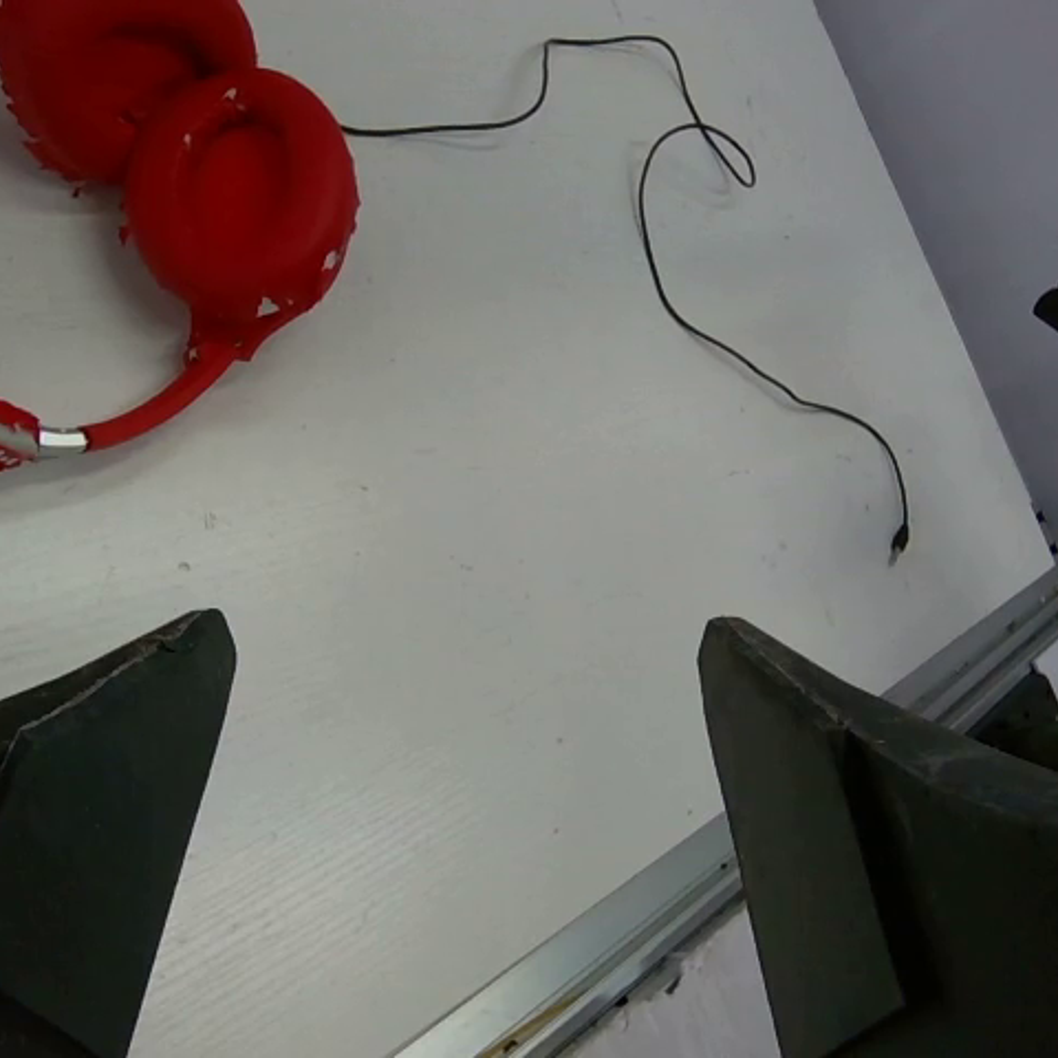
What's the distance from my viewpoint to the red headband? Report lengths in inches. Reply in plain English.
11.7 in from the camera.
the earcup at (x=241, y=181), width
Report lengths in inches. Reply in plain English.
Probably around 3.3 in.
